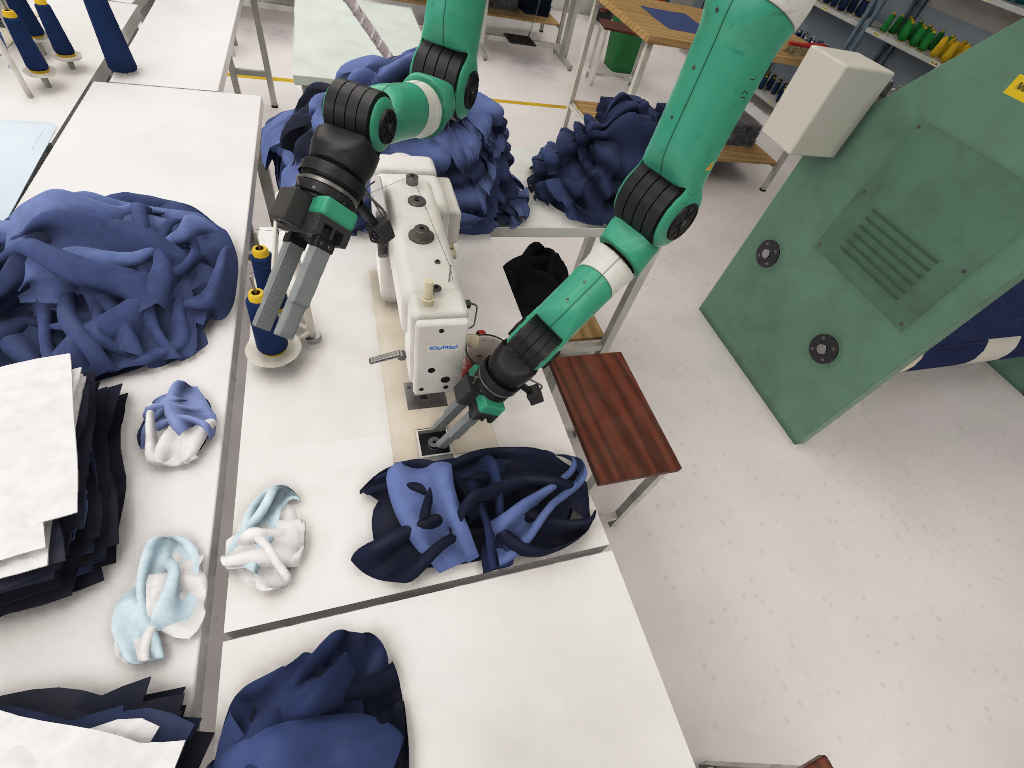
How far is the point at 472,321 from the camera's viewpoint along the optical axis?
98.4 centimetres

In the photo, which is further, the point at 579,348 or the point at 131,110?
the point at 579,348

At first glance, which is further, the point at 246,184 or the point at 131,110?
the point at 131,110

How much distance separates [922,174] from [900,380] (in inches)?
54.00

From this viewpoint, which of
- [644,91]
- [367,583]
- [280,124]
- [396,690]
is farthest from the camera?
[644,91]

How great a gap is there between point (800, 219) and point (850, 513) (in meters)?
1.190

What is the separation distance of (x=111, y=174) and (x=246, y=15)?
3.937 metres

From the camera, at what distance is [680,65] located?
5.274 meters

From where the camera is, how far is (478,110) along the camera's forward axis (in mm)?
1099

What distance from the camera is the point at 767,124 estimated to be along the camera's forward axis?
169.3 cm

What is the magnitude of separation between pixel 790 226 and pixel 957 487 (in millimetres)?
1369

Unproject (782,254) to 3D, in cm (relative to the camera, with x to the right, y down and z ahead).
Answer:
(114.8, -54.9, 193.1)

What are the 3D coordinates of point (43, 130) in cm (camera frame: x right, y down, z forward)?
(-114.1, -61.7, 110.9)

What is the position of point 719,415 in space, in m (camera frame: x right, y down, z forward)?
(0.909, 0.138, 1.993)

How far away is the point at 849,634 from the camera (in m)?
1.499

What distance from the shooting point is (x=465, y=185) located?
1.120 m

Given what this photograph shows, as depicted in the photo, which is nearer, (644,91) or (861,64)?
(861,64)

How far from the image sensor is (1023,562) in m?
1.812

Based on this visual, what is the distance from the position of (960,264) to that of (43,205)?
2.206m

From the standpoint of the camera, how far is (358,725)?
18.81 inches

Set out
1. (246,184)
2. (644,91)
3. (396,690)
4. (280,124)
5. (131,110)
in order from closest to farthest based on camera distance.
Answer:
(396,690) → (280,124) → (246,184) → (131,110) → (644,91)

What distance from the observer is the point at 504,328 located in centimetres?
99.0

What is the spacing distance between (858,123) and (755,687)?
1.897 metres
